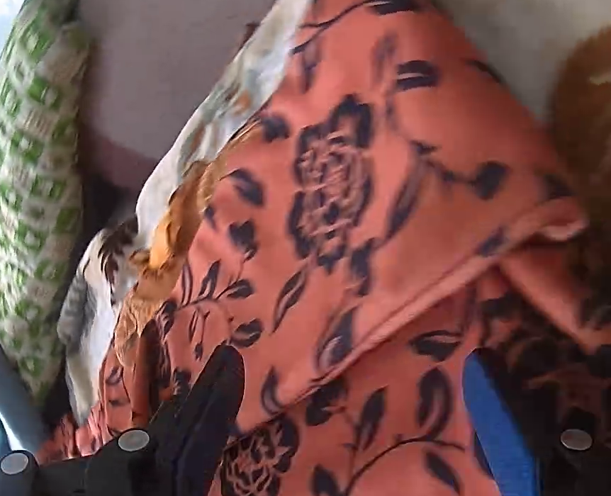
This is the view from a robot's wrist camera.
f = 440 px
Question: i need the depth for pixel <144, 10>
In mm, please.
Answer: roughly 402 mm

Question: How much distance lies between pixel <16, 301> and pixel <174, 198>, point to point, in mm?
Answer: roughly 392 mm

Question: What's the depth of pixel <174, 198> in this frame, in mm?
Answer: roughly 321 mm

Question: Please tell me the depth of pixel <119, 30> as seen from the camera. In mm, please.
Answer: roughly 416 mm

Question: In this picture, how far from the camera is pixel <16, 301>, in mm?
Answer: roughly 522 mm

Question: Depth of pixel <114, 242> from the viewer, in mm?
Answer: roughly 479 mm

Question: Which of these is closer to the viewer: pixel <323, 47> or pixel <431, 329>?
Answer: pixel <431, 329>

